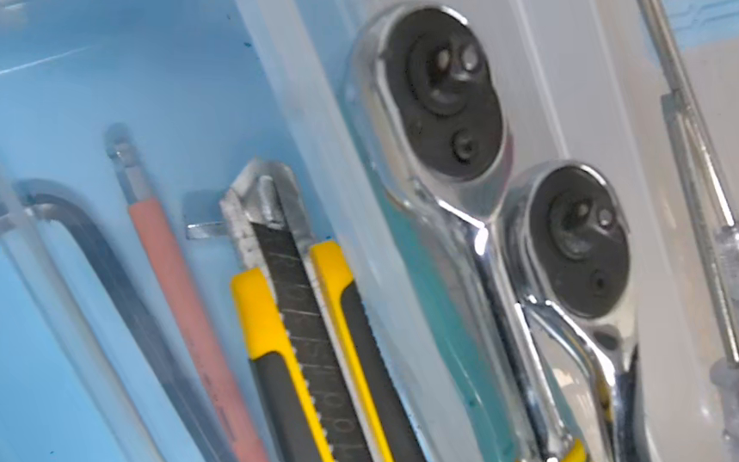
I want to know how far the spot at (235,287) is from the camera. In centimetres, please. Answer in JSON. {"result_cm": 16.3}
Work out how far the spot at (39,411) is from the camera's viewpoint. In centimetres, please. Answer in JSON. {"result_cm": 21.6}
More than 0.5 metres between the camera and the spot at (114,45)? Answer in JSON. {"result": false}
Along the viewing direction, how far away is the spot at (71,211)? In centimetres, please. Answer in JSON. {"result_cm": 22.1}
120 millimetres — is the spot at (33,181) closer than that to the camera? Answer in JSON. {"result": false}
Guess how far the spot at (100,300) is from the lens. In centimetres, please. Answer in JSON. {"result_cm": 22.2}
